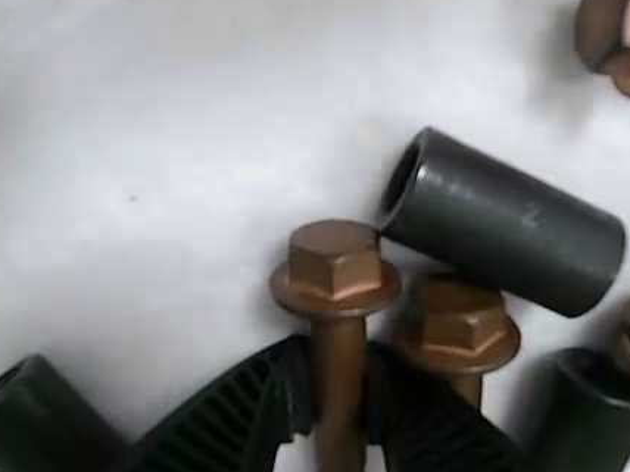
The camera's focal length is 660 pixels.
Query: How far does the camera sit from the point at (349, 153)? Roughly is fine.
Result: ~11 centimeters
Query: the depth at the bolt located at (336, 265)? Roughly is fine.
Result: ~10 centimeters
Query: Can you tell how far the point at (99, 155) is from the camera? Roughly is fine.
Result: ~11 centimeters
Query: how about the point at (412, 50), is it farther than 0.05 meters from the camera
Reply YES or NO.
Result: YES
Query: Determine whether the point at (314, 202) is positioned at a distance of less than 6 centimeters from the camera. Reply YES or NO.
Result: NO
